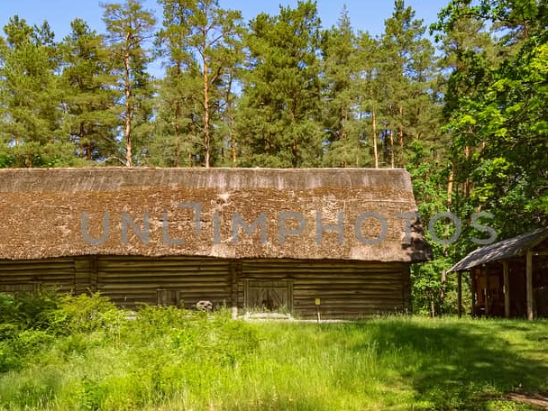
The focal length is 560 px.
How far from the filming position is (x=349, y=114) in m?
35.7

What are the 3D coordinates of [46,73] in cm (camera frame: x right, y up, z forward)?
(-1386, 803, 3511)

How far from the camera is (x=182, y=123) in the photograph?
33466 mm

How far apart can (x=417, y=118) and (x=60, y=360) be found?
27897mm

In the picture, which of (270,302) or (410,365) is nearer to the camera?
(410,365)

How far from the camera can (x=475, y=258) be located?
22.3 metres

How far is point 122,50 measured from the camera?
35.1 metres

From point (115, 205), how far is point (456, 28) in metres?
22.2

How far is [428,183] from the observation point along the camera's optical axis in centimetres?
3193

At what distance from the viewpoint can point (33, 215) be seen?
22055mm

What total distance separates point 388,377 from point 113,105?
3051cm

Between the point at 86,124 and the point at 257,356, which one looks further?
the point at 86,124

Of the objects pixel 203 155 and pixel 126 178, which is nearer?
pixel 126 178

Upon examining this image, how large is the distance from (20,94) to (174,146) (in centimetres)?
974

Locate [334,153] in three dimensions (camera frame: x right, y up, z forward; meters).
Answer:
(3.58, 2.97, 32.77)

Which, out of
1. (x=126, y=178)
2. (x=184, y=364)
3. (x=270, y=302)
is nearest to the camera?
(x=184, y=364)

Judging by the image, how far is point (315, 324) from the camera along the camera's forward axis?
15135 mm

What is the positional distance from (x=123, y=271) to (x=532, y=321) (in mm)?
13823

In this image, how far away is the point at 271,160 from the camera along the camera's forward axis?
111ft

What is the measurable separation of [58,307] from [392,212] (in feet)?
43.6

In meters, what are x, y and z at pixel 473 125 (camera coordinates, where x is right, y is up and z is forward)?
(5.61, 2.22, 15.75)

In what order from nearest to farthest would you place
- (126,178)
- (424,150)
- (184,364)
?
(184,364) < (126,178) < (424,150)

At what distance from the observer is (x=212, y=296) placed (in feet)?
67.8
